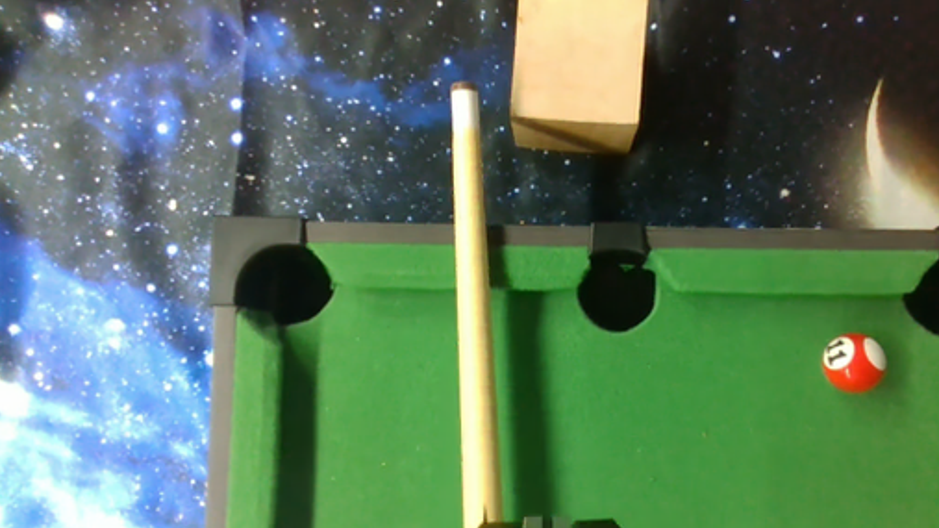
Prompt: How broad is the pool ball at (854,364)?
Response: About 0.025 m

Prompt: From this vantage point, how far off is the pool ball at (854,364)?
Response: About 0.348 m

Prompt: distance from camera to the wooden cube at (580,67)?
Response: About 0.373 m

